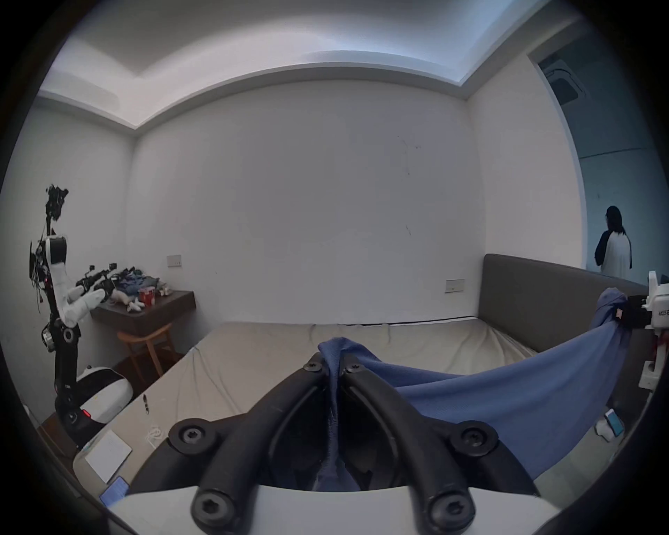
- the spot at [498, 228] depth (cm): 107.9
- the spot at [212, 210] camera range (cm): 121.5
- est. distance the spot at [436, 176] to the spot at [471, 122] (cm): 69.3
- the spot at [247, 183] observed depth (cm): 119.1
